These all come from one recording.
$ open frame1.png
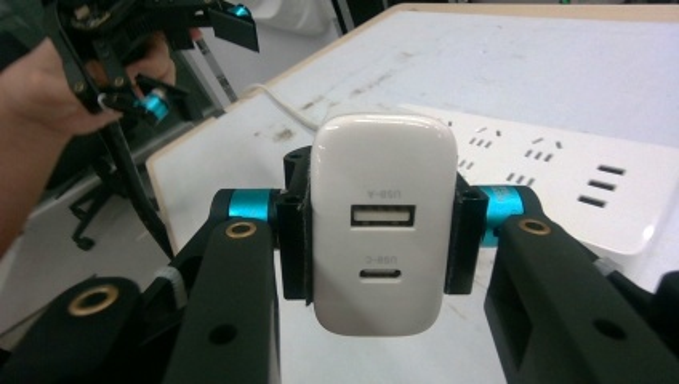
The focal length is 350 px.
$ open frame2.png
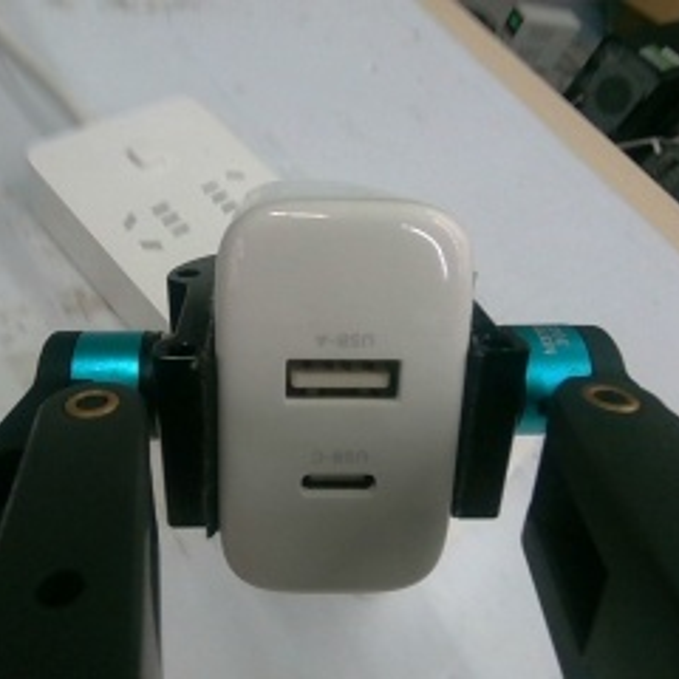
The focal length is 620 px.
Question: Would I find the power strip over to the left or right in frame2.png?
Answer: left

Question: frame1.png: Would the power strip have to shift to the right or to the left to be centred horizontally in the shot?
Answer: left

